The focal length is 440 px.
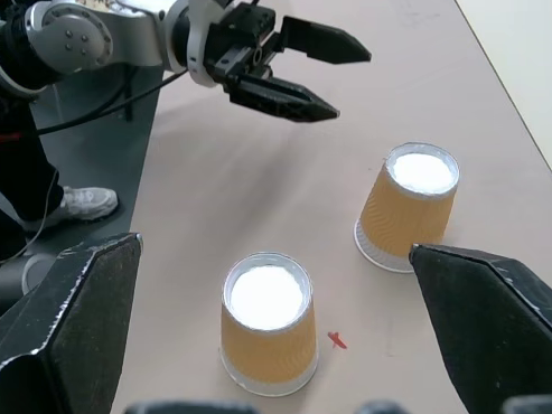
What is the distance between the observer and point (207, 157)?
1.439ft

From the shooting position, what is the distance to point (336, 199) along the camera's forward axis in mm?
410

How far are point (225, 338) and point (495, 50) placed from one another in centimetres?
50.2

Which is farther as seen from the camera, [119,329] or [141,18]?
[141,18]

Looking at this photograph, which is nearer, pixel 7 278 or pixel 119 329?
pixel 119 329

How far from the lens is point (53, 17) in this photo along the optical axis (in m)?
0.34

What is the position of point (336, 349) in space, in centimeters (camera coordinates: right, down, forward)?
(4.4, 10.4, 32.0)

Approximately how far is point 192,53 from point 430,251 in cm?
28.0

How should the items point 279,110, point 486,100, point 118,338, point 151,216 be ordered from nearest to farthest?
point 118,338 < point 279,110 < point 151,216 < point 486,100

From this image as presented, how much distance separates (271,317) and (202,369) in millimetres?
93

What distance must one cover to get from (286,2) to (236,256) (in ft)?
1.40

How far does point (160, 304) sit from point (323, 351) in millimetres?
128

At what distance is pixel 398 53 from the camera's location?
0.56 m

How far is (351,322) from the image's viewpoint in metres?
0.33

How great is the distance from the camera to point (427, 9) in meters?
0.63

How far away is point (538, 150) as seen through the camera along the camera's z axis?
0.46 metres

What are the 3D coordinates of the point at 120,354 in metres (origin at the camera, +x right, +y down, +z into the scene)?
(-0.031, 0.029, 0.084)

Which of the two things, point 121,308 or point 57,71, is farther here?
point 57,71

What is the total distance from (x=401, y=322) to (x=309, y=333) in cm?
9.9

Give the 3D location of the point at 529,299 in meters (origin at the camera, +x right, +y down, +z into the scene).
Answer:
(0.039, 0.014, 0.070)

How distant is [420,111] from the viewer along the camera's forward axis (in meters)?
0.49

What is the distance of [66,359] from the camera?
2.35 inches

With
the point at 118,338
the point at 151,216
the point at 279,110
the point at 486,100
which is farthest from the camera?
the point at 486,100
